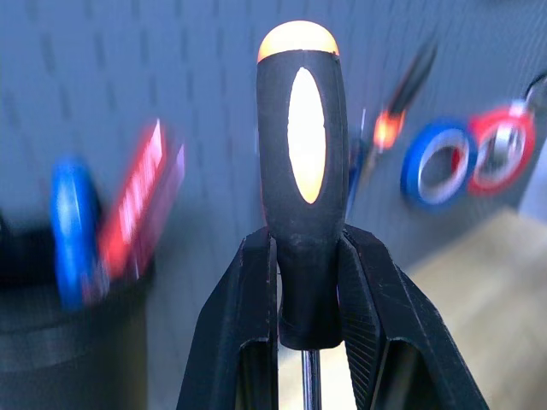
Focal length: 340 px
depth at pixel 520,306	0.47 m
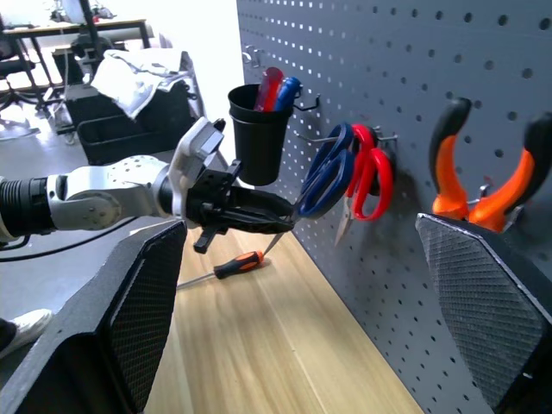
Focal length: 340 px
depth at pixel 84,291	0.07 m
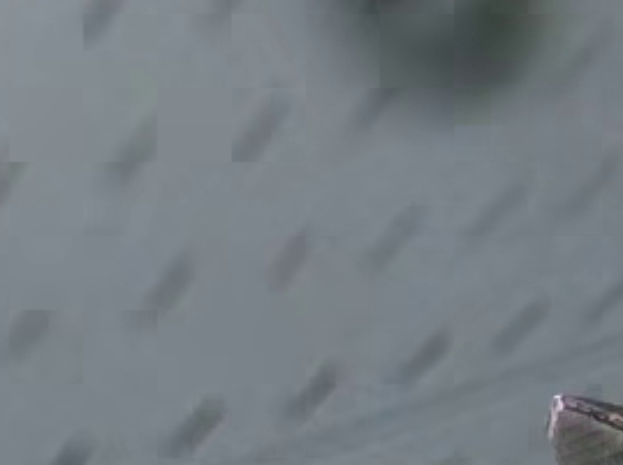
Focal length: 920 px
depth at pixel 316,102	0.19 m
